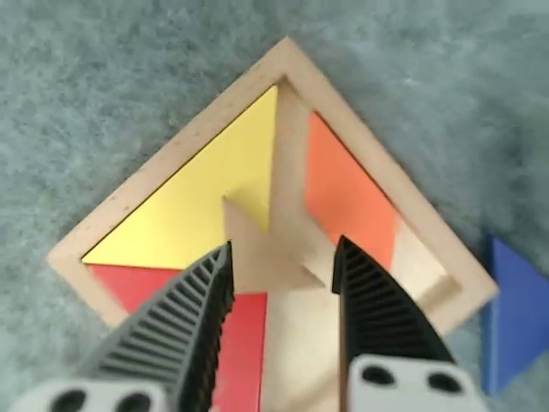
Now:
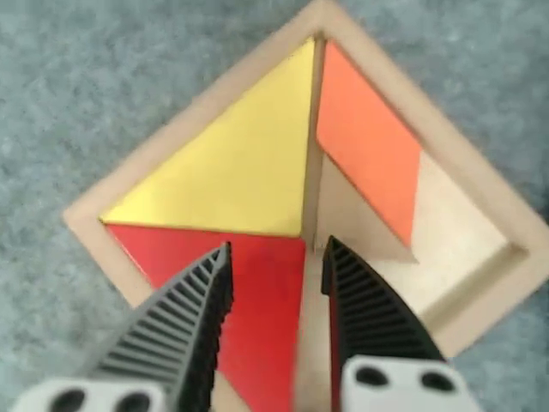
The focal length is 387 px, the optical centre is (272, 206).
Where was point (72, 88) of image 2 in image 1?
[40, 129]
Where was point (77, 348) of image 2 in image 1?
[72, 365]
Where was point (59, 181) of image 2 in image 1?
[38, 221]
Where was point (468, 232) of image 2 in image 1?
[416, 265]
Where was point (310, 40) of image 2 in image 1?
[274, 87]
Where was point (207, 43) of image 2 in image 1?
[172, 83]
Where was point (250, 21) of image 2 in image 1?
[214, 61]
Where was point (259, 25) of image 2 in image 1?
[224, 64]
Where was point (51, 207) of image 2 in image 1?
[33, 245]
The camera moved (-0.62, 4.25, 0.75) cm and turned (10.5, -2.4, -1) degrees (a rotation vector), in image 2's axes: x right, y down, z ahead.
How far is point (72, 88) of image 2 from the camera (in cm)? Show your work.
Match in image 1: (40, 129)
Lens distortion: small
With the camera's turn undone = (40, 129) rotated by (-10.5, 2.4, 1) degrees = (67, 198)
Disparity in y = 198 - 88 = 110 px
Pixels from centre = 198 - 206 = -8 px
Depth = (focal length × move down - pixels from centre × move ahead) / disparity = (387 × 4.25 - (-8) × 0.75) / 110 = (1644.75 - (-6)) / 110 = 1650.75 / 110 = 15.0 cm
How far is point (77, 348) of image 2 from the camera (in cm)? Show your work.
Match in image 1: (72, 365)
Lens distortion: small
With the camera's turn undone = (72, 365) rotated by (-10.5, 2.4, 1) degrees = (70, 447)
Disparity in y = 447 - 348 = 99 px
Pixels from centre = 447 - 206 = 241 px
Depth = (focal length × move down - pixels from centre × move ahead) / disparity = (387 × 4.25 - 241 × 0.75) / 99 = (1644.75 - 180.75) / 99 = 1464 / 99 = 14.8 cm
